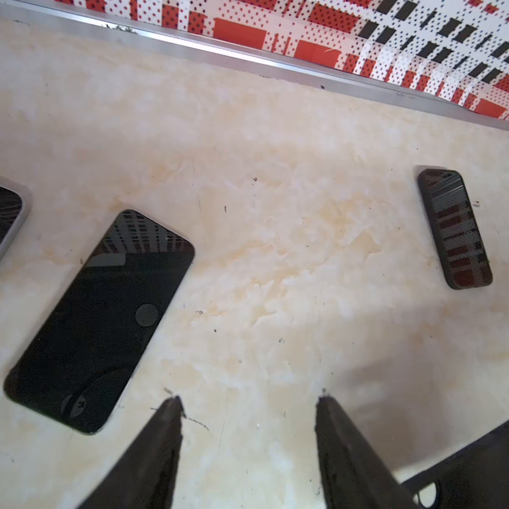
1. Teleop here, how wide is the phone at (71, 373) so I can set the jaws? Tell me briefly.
0.069 metres, roughly.
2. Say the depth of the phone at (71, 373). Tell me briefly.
Close to 0.196 metres.
